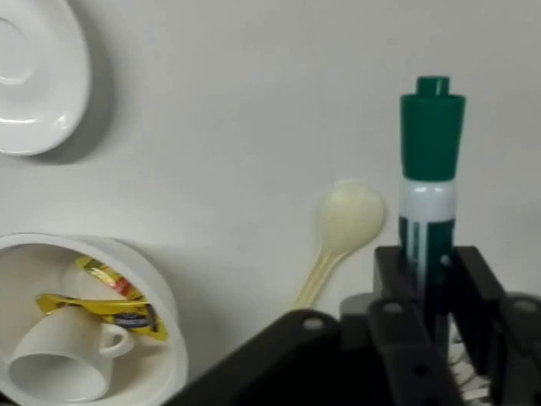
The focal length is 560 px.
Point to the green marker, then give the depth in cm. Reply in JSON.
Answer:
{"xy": [429, 142], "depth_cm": 14.8}

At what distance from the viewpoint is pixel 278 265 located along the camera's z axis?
0.375m

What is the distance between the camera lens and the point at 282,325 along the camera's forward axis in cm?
11.9

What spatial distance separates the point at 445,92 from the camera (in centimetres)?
14.7

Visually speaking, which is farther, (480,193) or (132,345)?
(132,345)

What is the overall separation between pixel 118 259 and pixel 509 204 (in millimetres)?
231

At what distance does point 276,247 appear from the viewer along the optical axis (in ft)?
1.212

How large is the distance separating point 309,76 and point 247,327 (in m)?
0.186

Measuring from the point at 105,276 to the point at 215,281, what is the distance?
7.2 cm

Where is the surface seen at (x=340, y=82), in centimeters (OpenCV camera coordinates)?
(4.0, -6.8, 31.5)

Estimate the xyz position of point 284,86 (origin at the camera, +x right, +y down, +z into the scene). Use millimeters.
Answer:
(9, -67, 324)

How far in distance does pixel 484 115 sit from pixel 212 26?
16.0cm

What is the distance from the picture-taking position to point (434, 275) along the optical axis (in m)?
0.157

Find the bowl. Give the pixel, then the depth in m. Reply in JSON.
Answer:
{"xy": [0, 279], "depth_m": 0.387}

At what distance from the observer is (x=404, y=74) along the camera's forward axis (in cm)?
30.4

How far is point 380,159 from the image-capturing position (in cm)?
32.7

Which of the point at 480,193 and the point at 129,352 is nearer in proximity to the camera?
the point at 480,193

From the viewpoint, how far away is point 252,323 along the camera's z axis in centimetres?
40.1
